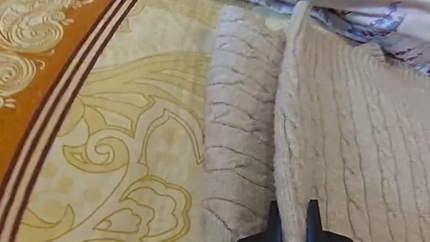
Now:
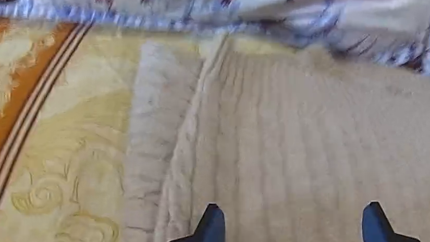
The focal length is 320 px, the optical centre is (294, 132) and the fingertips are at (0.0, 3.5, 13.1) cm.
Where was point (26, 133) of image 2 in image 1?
[82, 78]
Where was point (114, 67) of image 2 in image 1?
[182, 25]
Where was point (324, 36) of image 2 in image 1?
[380, 37]
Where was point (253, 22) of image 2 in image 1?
[317, 8]
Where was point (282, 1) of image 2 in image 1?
out of view
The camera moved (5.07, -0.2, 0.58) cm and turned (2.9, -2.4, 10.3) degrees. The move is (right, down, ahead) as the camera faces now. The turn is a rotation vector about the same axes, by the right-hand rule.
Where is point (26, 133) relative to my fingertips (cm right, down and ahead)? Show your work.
Match in image 1: (82, 78)
Lens distortion: too large to triangulate
Depth ~ 14.1 cm
Right of the camera ~ -15.9 cm
Down from the camera ~ 0.1 cm
Offset = (right, down, depth) - fingertips = (-15.9, 0.1, 14.1) - (0.0, 3.5, 13.1) = (-15.9, -3.4, 1.0) cm
Between the fingers? no
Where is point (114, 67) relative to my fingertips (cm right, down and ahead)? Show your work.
Match in image 1: (182, 25)
Lens distortion: too large to triangulate
Depth ~ 20.2 cm
Right of the camera ~ -13.0 cm
Down from the camera ~ -4.7 cm
Offset = (right, down, depth) - fingertips = (-13.0, -4.7, 20.2) - (0.0, 3.5, 13.1) = (-13.0, -8.2, 7.1) cm
Between the fingers? no
